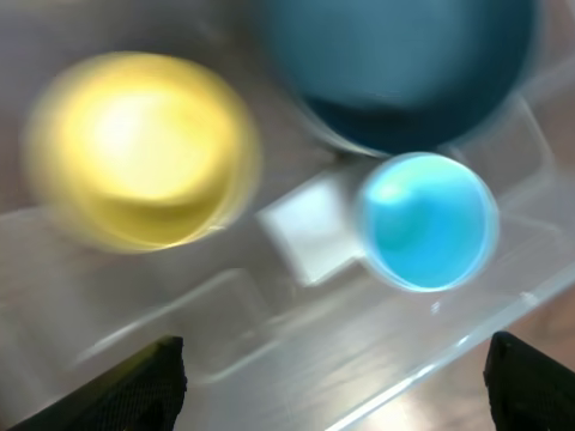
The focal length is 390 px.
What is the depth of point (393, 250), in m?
0.274
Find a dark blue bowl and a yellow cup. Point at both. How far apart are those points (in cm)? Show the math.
Dark blue bowl: at (403, 70), depth ≈ 28.4 cm
Yellow cup: at (141, 155), depth ≈ 27.7 cm
Difference across the image ≈ 19.8 cm
Depth difference = 28.4 - 27.7 = 0.7 cm
Straight-line distance = sqrt(difference across the image^2 + depth difference^2) = sqrt(19.8^2 + 0.7^2) = 19.8 cm
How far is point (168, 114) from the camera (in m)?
0.276
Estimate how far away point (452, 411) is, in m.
0.339
